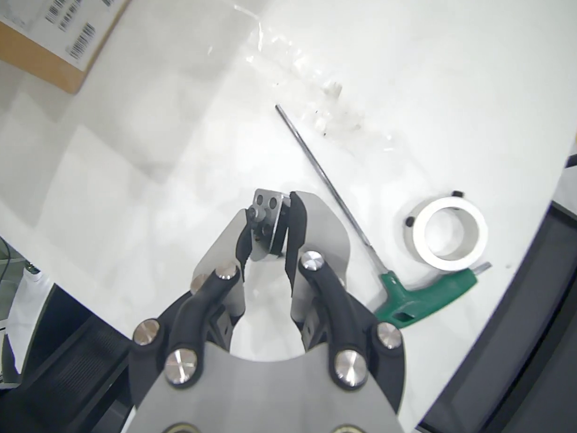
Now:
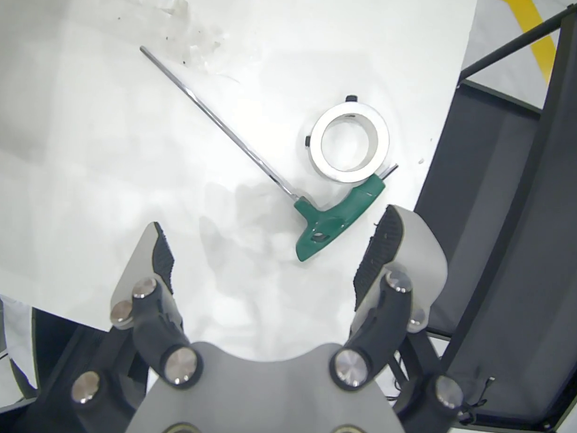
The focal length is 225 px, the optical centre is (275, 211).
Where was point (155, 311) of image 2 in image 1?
on the gripper
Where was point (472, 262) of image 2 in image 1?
[498, 367]
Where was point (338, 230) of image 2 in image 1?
[422, 314]
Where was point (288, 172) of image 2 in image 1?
[379, 243]
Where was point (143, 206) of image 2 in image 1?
hidden
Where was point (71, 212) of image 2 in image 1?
[160, 225]
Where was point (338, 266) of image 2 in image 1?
[406, 350]
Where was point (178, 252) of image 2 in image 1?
[248, 291]
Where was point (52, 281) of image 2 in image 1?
[112, 284]
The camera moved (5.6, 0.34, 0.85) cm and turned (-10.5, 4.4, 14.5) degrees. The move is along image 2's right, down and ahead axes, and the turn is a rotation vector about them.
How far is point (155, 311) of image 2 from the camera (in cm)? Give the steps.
Match in image 1: it moves with the camera, so can't triangulate
Depth ≈ 7.2 cm
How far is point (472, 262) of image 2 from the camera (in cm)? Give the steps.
Match in image 1: (498, 367)
Lens distortion: too large to triangulate
Depth ≈ 70.0 cm
